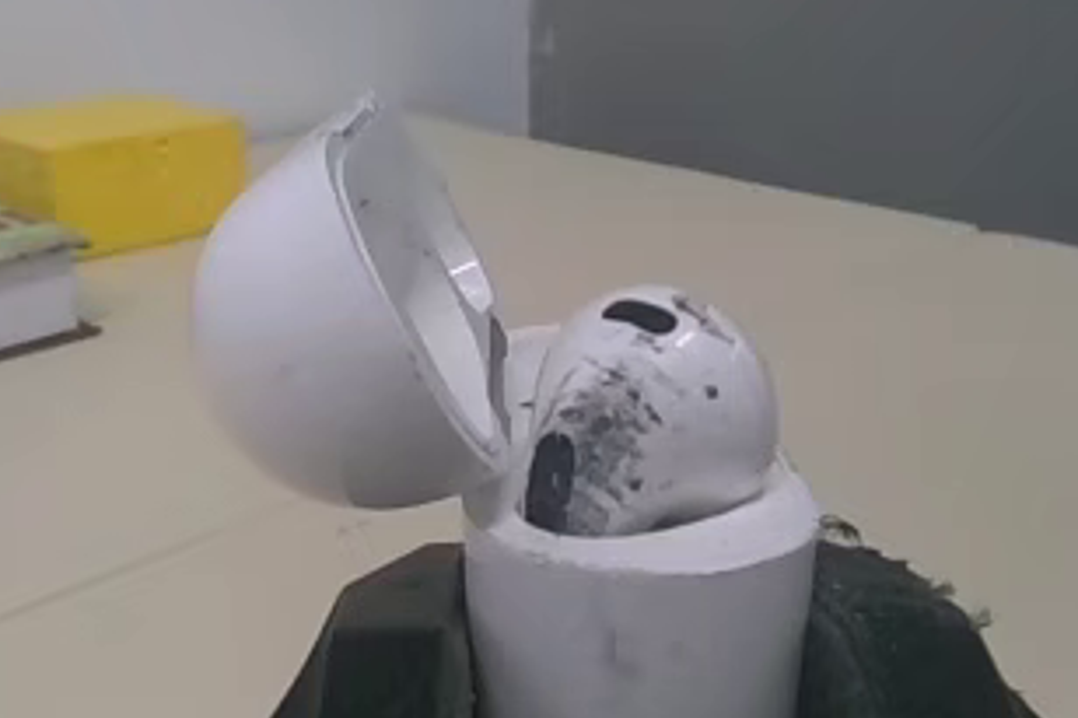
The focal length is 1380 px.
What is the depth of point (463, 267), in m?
0.079
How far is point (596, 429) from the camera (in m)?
0.073
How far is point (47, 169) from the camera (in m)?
0.540
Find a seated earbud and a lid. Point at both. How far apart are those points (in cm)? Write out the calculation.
Seated earbud: pixel (656, 401), depth ≈ 7.3 cm
Lid: pixel (344, 306), depth ≈ 6.9 cm
Difference across the image ≈ 1.7 cm
Depth difference = 7.3 − 6.9 = 0.4 cm
Straight-line distance = √(difference across the image² + depth difference²) = √(1.7² + 0.4²) = 1.7 cm
